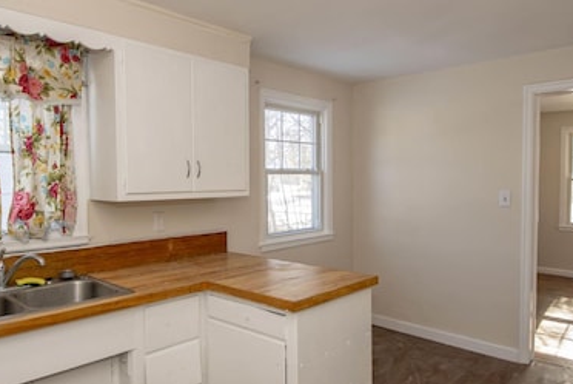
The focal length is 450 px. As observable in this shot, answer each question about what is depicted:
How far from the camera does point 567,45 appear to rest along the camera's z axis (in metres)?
3.23

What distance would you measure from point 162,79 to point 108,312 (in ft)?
4.19

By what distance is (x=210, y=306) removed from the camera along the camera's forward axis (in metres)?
2.22

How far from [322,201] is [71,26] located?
2.55m

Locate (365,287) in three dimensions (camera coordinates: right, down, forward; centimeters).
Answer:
(39, 47, 221)

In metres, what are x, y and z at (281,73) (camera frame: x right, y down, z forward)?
(-0.05, -0.96, 3.66)

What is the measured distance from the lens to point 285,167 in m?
3.81

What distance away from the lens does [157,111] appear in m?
2.44

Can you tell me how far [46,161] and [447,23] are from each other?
2.42m

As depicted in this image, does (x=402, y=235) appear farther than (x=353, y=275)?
Yes

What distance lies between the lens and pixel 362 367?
87.4 inches

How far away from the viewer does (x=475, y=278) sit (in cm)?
369

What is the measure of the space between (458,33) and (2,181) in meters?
2.79

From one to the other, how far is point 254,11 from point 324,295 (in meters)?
1.62

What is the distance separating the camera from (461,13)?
103 inches

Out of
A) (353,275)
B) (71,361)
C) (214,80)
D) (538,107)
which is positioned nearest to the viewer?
(71,361)

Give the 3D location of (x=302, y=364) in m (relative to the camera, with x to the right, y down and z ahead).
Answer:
(0.07, 0.74, 1.89)

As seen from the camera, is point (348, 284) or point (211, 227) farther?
point (211, 227)

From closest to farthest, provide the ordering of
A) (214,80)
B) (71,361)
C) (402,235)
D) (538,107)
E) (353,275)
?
(71,361)
(353,275)
(214,80)
(538,107)
(402,235)

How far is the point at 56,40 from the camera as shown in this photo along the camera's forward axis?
2.18m

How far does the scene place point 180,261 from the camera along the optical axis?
279cm

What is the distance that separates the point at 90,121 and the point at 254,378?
1.60 meters
